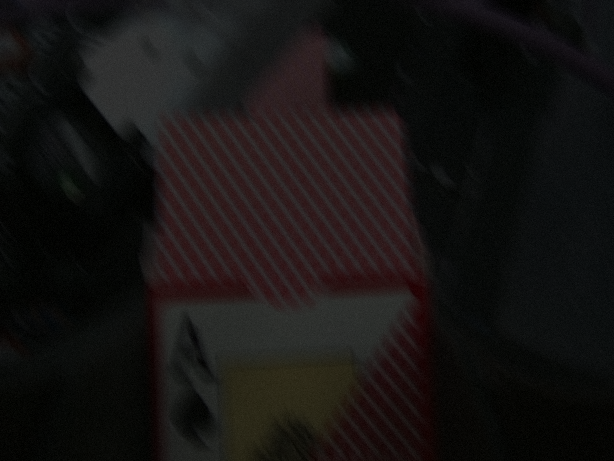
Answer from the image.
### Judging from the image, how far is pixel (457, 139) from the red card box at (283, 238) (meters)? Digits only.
0.425

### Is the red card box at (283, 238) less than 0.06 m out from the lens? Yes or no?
No.

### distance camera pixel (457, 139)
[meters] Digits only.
0.491

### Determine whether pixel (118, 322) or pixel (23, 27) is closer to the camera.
pixel (118, 322)

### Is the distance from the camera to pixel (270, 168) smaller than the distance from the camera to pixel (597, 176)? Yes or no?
Yes.

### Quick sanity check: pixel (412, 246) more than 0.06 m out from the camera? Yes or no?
Yes.

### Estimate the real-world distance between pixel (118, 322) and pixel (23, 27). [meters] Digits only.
0.511

